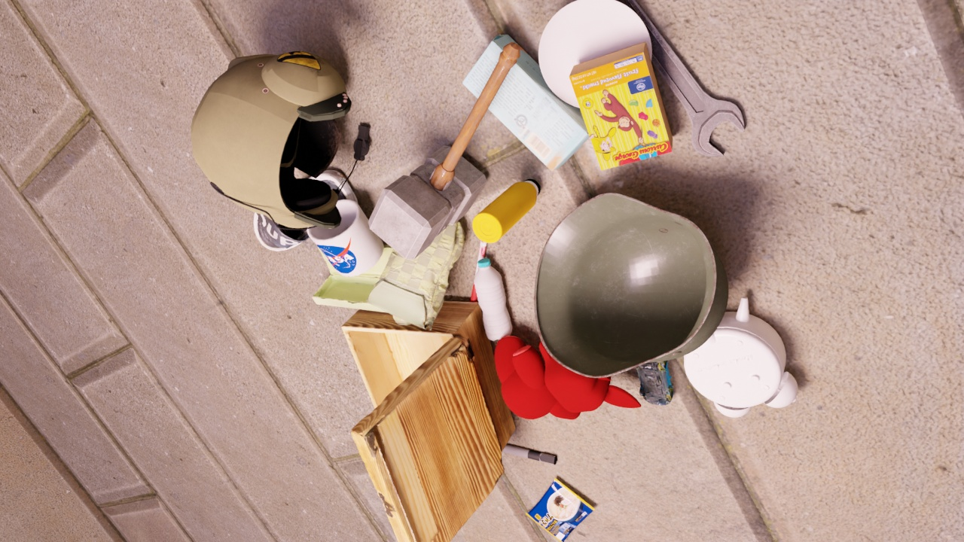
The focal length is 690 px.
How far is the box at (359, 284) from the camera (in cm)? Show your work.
Edges: (315, 302), (391, 249)
True size ~ 16.0 cm
Size in pixels = sqrt((391 - 315)**2 + (302 - 249)**2) = 93 px
Distance = focal length * true size / size in pixels = 690 * 16.0 / 93 = 118.7 cm
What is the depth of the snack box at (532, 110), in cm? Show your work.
Edges: (481, 55), (577, 151)
True size ~ 17.7 cm
Size in pixels = sqrt((577 - 481)**2 + (151 - 55)**2) = 136 px
Distance = focal length * true size / size in pixels = 690 * 17.7 / 136 = 89.8 cm
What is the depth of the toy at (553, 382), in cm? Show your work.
Edges: (502, 338), (638, 407)
True size ~ 23.3 cm
Size in pixels = sqrt((638 - 502)**2 + (407 - 338)**2) = 153 px
Distance = focal length * true size / size in pixels = 690 * 23.3 / 153 = 105.1 cm
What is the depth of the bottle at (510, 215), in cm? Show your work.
Edges: (477, 237), (536, 182)
True size ~ 11.0 cm
Size in pixels = sqrt((536 - 477)**2 + (237 - 182)**2) = 81 px
Distance = focal length * true size / size in pixels = 690 * 11.0 / 81 = 93.7 cm
